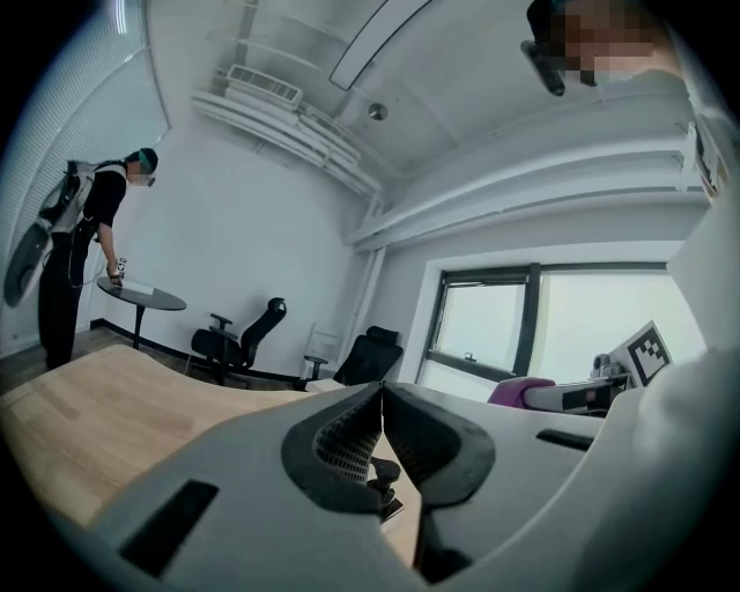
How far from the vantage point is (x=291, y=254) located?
6.360 feet

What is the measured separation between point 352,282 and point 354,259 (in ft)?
1.087

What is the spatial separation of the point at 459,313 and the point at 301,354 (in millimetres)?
1859

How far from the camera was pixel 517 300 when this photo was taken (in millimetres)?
1181

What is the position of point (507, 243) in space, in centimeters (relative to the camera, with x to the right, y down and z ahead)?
(96.6, -38.9, 108.3)

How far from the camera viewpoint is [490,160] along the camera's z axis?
1164 millimetres

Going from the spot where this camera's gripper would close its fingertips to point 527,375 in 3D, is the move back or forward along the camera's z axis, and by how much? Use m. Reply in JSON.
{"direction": "forward", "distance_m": 0.794}

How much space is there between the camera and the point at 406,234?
165.4cm

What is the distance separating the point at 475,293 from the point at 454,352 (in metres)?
0.586

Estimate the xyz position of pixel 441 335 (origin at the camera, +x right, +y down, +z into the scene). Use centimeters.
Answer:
(65.5, 40.1, 167.1)

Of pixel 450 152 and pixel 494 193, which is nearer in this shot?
pixel 494 193

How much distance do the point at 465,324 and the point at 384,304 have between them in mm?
911

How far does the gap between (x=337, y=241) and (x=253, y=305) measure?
51.69 inches

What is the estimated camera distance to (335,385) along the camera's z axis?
1.242 metres

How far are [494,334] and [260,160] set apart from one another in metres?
3.178

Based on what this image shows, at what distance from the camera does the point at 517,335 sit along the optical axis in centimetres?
111.1

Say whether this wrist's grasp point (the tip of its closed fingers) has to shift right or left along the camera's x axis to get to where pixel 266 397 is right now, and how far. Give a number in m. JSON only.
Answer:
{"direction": "left", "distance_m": 0.345}

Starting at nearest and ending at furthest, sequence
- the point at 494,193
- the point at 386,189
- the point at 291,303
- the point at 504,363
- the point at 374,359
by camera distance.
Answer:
the point at 494,193
the point at 504,363
the point at 374,359
the point at 291,303
the point at 386,189

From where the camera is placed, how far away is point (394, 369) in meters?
1.557

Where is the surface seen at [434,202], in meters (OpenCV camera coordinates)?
(0.428, -0.686, 1.160)

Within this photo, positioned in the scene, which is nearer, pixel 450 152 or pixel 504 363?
pixel 504 363

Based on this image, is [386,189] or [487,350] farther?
[386,189]

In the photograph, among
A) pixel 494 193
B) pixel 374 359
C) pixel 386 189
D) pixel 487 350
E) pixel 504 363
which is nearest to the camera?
pixel 494 193

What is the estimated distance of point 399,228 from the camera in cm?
168.3

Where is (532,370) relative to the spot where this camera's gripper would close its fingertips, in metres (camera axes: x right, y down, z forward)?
(1.085, 0.468, 0.811)

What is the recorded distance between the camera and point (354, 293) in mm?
2420

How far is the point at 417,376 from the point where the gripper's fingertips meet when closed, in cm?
174.7
